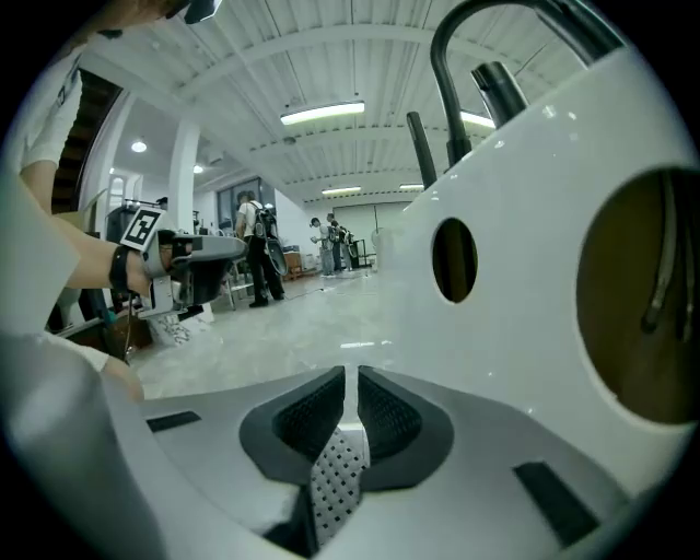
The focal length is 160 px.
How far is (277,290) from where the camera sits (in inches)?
83.87

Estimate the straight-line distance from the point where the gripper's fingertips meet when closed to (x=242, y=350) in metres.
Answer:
1.057

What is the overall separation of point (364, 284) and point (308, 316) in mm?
1396

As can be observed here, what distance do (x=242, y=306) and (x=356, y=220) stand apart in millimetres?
4621

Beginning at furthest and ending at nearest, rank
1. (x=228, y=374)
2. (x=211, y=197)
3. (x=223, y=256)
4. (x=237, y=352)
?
(x=211, y=197) > (x=237, y=352) > (x=228, y=374) > (x=223, y=256)

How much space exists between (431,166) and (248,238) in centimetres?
205.8

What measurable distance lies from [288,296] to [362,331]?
1.581 meters

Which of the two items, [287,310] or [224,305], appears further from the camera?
[224,305]

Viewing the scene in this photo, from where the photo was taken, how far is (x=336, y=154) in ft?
10.656

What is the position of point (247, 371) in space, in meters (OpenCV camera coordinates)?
(-0.496, 0.428, 0.663)

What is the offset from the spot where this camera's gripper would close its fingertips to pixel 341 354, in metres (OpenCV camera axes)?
(-0.037, 0.310, 0.681)

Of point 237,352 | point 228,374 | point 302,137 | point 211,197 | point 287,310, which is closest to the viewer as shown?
point 228,374

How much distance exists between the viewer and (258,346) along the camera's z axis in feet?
2.980

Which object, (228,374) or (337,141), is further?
(337,141)

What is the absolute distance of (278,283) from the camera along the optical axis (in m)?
2.125

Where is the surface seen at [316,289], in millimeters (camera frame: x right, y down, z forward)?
(-559, 109, 2669)

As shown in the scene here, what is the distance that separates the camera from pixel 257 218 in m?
1.705

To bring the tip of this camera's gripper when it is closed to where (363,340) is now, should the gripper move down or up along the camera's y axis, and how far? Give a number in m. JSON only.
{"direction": "down", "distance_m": 0.280}

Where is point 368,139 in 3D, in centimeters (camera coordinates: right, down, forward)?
(34.0, -279.8, 260.0)

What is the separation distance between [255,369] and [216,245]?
2.473ft

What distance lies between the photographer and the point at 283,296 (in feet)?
7.300

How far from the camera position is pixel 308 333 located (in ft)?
3.532

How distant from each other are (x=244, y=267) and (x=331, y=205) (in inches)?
154.25

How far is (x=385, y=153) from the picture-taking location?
334.3 centimetres

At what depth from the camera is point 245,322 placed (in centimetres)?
135.5

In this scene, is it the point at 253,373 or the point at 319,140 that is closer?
the point at 253,373
